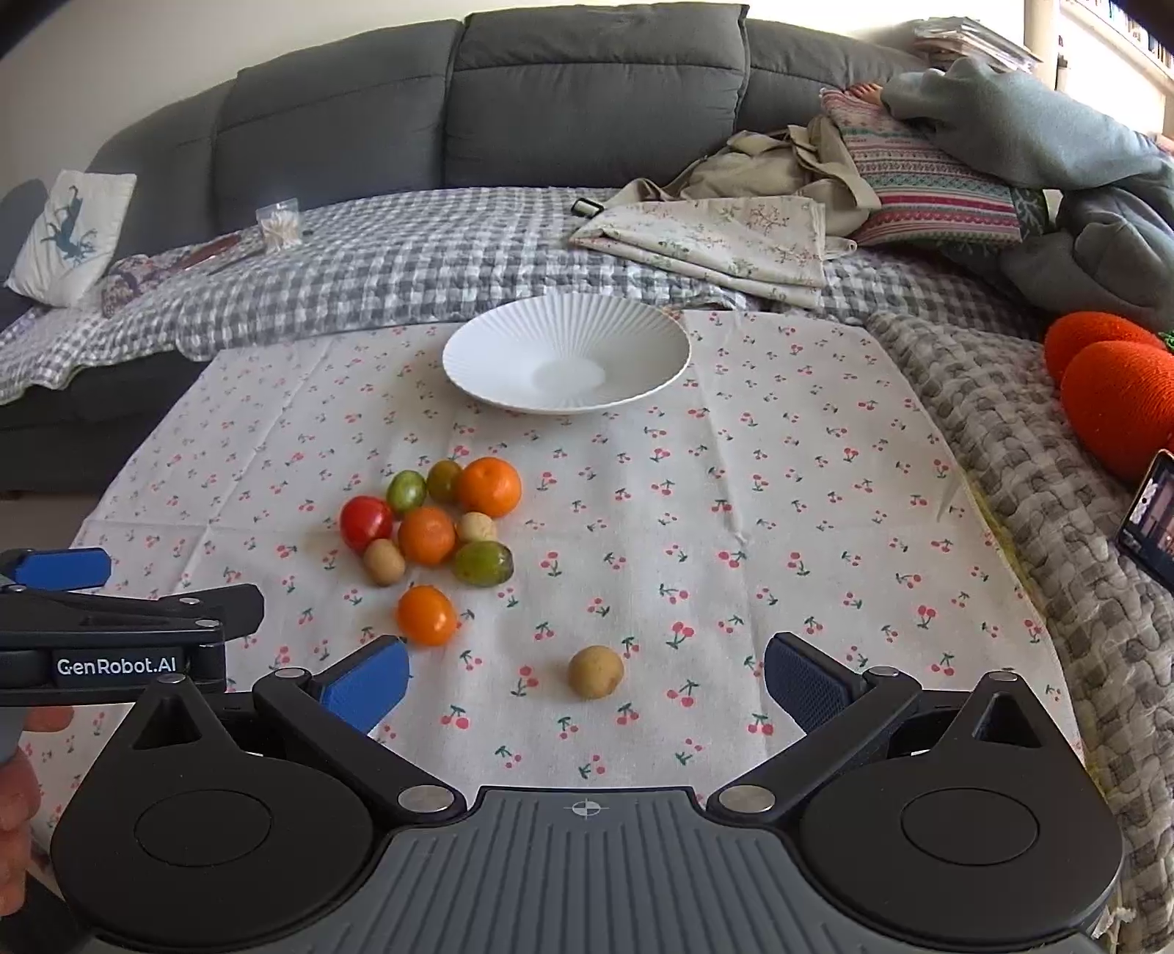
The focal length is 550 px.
### Is the orange tomato at x=486, y=485 narrow enough to fit between the fingers when they open to 8cm? Reply YES or NO.
YES

### From the camera's point of view, does the orange tomato at x=486, y=485 need to move closer or farther to get to the white ribbed plate at x=548, y=352?
farther

### So to get the red tomato at x=365, y=518 to the white ribbed plate at x=548, y=352, are we moving it closer to the camera or farther from the camera?
farther

### Answer right or left: where is the white ribbed plate at x=548, y=352 relative to the beige bag at x=800, y=160 in the photo?
left

### With the orange tomato at x=486, y=485 as the goal, is the required motion of the beige bag at x=800, y=160 to the left or to the right in the image?
left

### which direction in depth does the beige bag at x=800, y=160 travel to get to the orange tomato at x=486, y=485: farther from the camera or closer to it?
closer

### Does the beige bag at x=800, y=160 need to move down or up in the image so that it reaches the white ribbed plate at x=548, y=352?
down

